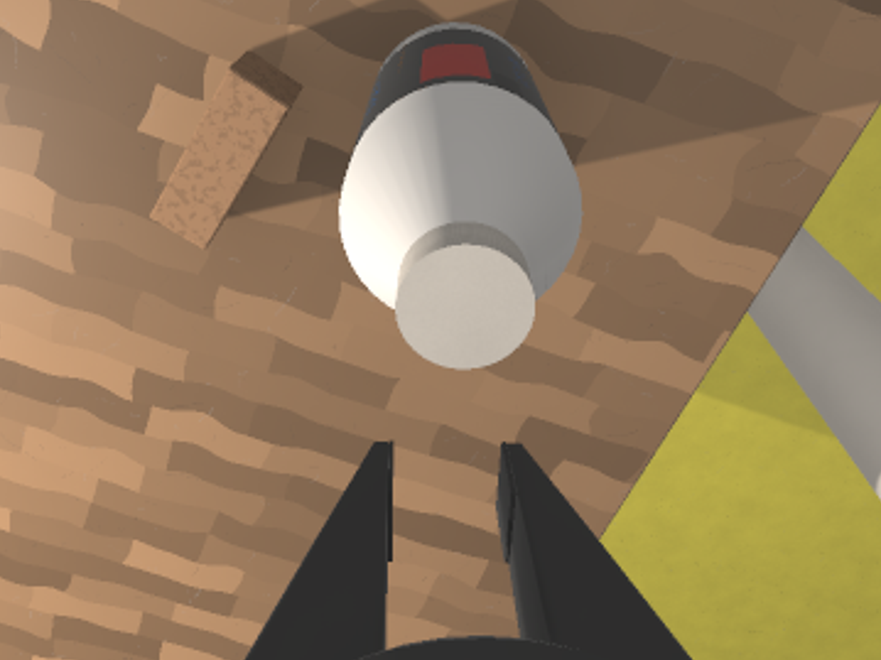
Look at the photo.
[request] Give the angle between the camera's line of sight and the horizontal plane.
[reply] 61°
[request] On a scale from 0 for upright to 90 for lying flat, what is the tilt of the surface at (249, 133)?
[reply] 90°
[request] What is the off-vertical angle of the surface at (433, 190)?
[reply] 30°
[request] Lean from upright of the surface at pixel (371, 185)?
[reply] 30°
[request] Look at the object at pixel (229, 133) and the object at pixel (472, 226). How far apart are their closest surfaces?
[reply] 2.7 cm
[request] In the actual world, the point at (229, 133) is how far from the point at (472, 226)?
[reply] 15.2 cm
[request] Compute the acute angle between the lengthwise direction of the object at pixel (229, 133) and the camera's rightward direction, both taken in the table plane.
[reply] 55°
